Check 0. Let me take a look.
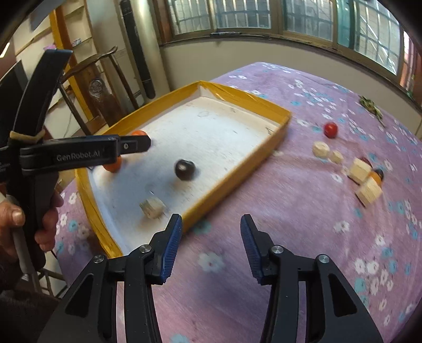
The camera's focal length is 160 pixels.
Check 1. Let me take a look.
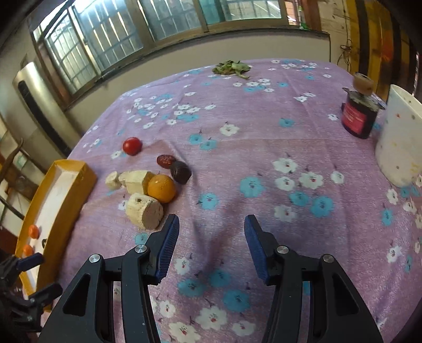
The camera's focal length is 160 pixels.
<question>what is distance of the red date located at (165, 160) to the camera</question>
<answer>Approximately 8.0 inches.</answer>
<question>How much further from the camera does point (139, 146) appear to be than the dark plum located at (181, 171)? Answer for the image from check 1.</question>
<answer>The gap is 2.9 inches.</answer>
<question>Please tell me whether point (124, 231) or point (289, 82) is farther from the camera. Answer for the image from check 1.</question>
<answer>Looks like point (289, 82).</answer>
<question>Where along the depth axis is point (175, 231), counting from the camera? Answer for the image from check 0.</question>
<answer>Its depth is about 3.9 inches.</answer>
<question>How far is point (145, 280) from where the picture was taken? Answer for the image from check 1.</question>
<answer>The depth is 2.4 inches.</answer>
